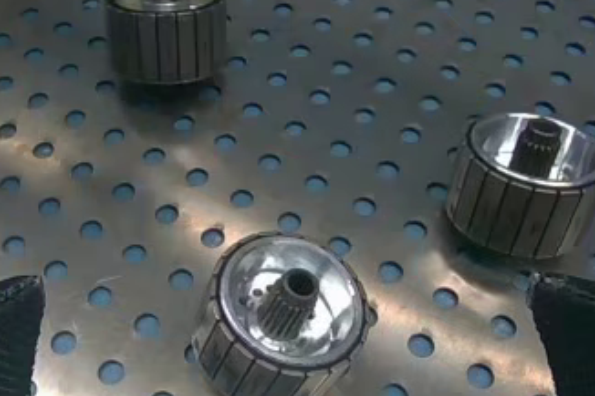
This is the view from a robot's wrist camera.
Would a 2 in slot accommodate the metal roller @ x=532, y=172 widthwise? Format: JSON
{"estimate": true}

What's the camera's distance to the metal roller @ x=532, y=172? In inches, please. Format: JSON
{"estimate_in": 7.6}

